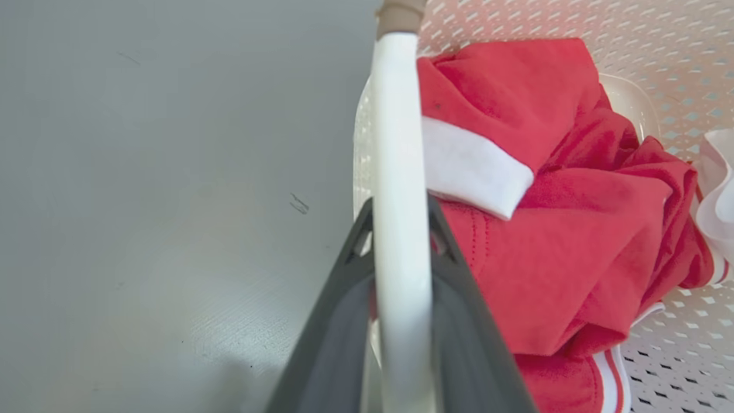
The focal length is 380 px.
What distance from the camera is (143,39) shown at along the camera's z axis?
32.0cm

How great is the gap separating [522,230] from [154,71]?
32.8 cm

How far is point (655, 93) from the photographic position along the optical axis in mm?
237

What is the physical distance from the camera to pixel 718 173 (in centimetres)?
20.1

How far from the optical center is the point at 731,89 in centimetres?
20.7

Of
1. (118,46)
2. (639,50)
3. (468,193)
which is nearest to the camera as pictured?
(468,193)

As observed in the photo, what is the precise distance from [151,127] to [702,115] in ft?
1.356

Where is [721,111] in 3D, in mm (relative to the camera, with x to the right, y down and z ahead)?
(223, -60, 216)

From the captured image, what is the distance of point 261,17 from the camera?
32.9cm

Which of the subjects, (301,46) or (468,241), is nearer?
(468,241)

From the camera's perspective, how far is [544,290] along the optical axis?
0.130m

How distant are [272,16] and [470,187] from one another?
0.284 metres

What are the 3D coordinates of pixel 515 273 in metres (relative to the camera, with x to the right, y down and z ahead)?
(0.052, 0.023, 0.129)

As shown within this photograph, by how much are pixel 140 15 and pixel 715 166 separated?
435 millimetres

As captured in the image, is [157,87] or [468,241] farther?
[157,87]

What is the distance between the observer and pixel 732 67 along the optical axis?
0.652ft

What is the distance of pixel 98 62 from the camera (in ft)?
1.041

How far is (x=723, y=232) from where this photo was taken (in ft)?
0.647

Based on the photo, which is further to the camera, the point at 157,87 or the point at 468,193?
the point at 157,87

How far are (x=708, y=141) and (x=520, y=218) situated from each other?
0.569ft

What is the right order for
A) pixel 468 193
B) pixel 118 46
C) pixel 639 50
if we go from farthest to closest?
pixel 118 46, pixel 639 50, pixel 468 193

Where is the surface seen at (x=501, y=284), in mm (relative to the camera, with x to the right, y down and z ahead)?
(47, 27, 130)

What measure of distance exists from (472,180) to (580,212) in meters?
0.047
